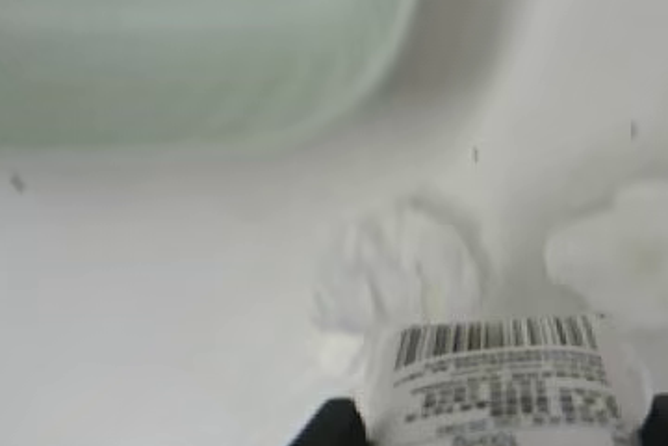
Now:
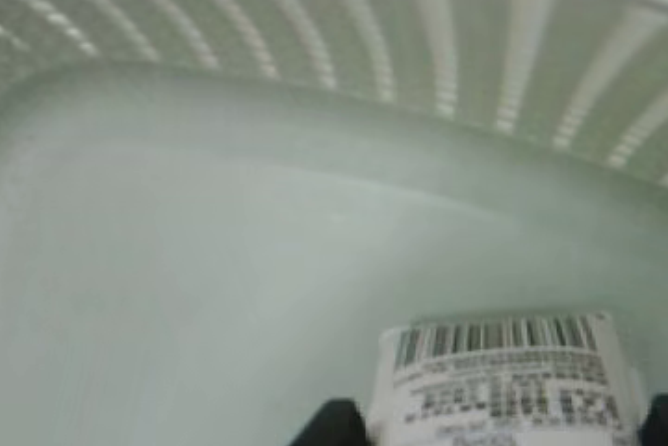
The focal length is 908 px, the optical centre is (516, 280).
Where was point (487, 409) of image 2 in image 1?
moved
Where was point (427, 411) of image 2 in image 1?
moved
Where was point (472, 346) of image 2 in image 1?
moved
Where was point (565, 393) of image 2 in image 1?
moved
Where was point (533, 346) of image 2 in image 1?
moved
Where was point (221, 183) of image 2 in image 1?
out of view
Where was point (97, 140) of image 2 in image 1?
out of view
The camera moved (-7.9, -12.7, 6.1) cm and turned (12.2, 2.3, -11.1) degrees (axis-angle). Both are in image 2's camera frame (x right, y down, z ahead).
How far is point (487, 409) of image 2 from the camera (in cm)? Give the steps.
Same point in image 1: it moved, so can't triangulate
Depth ~ 10.8 cm
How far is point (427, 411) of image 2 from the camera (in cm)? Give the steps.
Same point in image 1: it moved, so can't triangulate
Depth ~ 11.0 cm
